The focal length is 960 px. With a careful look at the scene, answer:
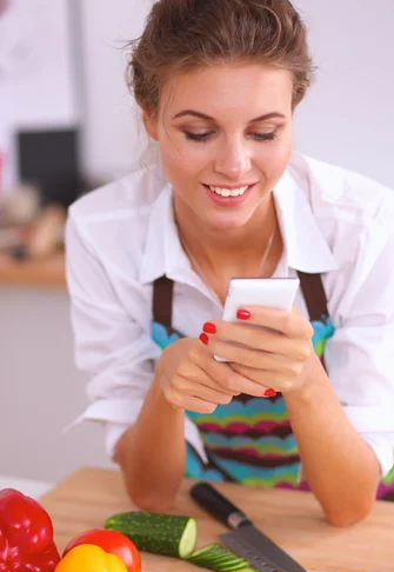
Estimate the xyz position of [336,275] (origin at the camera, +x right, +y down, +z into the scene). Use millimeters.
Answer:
(209, -15, 1440)

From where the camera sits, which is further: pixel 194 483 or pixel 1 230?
pixel 1 230

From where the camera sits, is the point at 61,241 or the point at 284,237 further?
the point at 61,241

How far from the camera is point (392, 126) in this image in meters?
3.16

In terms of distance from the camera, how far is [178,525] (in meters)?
1.19

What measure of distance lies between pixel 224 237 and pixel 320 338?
8.5 inches

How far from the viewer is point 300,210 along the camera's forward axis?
1480mm

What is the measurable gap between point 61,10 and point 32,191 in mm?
639

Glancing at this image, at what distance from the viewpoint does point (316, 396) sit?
4.15 feet

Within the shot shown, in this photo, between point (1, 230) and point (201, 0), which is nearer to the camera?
point (201, 0)

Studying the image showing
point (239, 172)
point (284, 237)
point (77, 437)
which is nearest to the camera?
point (239, 172)

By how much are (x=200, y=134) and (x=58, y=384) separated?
1.92 m

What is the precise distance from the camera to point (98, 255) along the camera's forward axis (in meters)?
1.50

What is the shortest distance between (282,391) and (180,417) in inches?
8.8

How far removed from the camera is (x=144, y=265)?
150 cm

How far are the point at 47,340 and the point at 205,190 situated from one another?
6.03 feet

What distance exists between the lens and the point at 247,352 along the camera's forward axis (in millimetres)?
1138

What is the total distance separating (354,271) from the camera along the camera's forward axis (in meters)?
1.41

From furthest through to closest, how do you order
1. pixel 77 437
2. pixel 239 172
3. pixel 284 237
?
pixel 77 437
pixel 284 237
pixel 239 172

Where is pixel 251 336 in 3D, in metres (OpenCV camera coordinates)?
(0.06, 0.06, 1.11)

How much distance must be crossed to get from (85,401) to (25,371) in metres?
0.22

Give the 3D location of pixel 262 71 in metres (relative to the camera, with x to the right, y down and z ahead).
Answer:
(0.08, -0.27, 1.24)

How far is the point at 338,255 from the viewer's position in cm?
143
